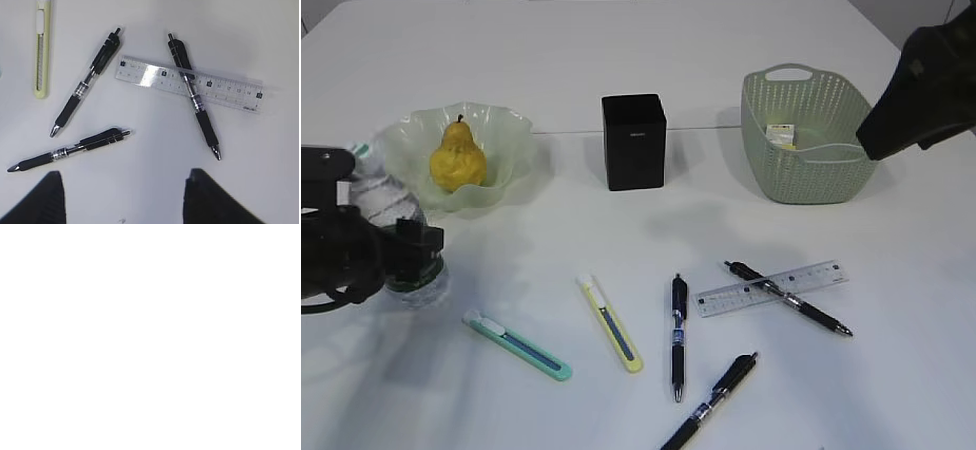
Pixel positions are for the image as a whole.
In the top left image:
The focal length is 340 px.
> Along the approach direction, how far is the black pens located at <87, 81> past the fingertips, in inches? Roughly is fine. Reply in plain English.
Projected onto the approach axis, the distance from the fingertips to the black pens located at <87, 81> comes to 10 inches.
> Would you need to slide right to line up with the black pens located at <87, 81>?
No.
